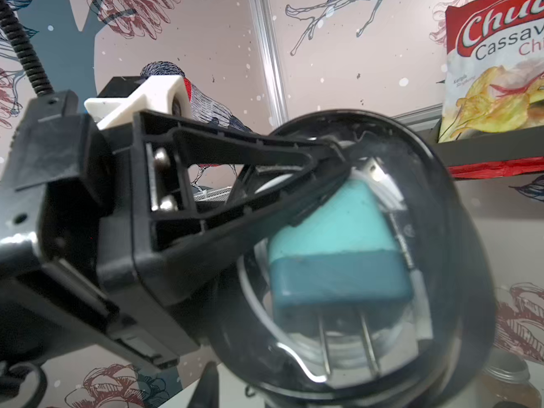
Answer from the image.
Query: What's farther from the viewpoint: the spot at 530,343 or the spot at 478,84?
Result: the spot at 530,343
Query: Find out if the spot at 105,161 is farther than 13 cm from the camera
Answer yes or no.
Result: no
Query: Estimate the real-world distance between the spot at 389,300 and the spot at 478,84.
Result: around 46.8 cm
